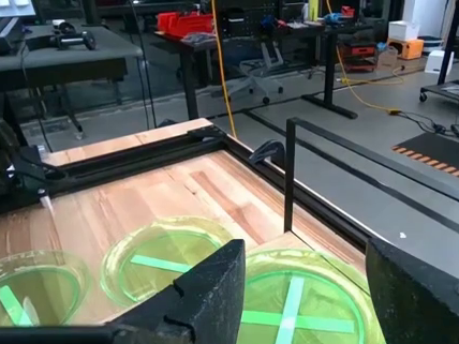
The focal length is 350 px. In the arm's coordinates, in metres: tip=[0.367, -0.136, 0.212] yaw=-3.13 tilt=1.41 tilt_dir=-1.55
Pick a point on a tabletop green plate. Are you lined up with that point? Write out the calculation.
Tabletop green plate: at (25, 290)
Spot straight below the gripper: below the picture
Error right in the picture ≈ -0.296 m
Error up in the picture ≈ 0.193 m
Picture right, in the arm's axes = (cos(yaw), sin(yaw)) = (cos(-3.13), sin(-3.13)) = (-1.000, -0.012)
Picture up, in the arm's axes = (-sin(yaw), cos(yaw)) = (0.012, -1.000)
Move = error right × picture right + error up × picture up = -0.296 × (-1.000, -0.012) + 0.193 × (0.012, -1.000) = (0.298, -0.189) m
Target = tip + move = (0.367, -0.136) + (0.298, -0.189) = (0.665, -0.325) m
Distance to move = √(0.298² + (-0.189)²) = 0.353 m
Lined up (within 0.02 m)? 0.353 ≥ 0.02, so no
